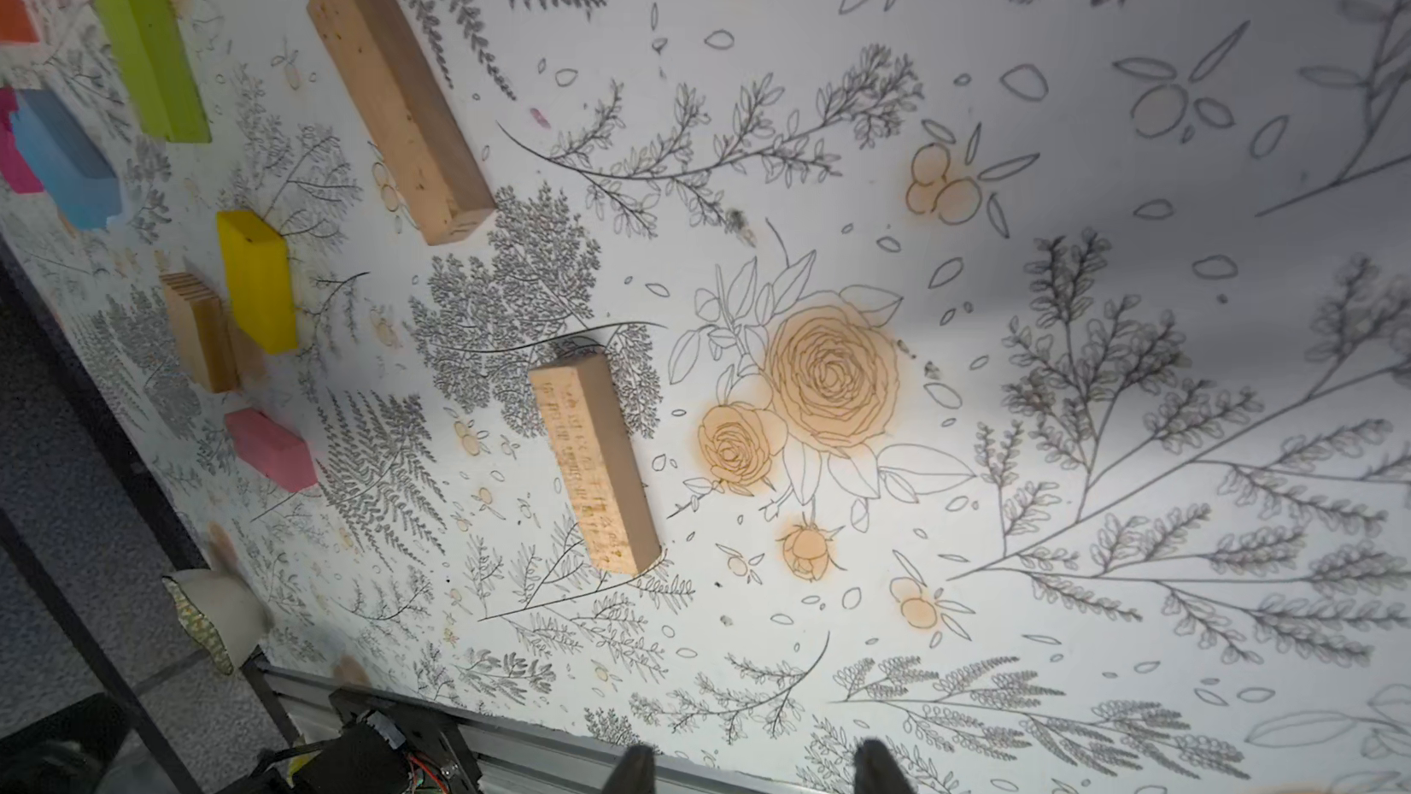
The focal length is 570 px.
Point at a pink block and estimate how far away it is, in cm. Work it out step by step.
Position in the image: (264, 442)
Opposite edges: (226, 417), (316, 480)
Apparent size = √((316 − 226)² + (480 − 417)²) = 110 px
Real size ≈ 6.5 cm
Depth = focal length × real size ÷ apparent size = 570 × 6.5 ÷ 110 = 33.7 cm
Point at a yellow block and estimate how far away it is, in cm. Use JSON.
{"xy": [253, 246], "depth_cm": 26.2}
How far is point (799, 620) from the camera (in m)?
0.200
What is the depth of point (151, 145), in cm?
30.2
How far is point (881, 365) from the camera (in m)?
0.151
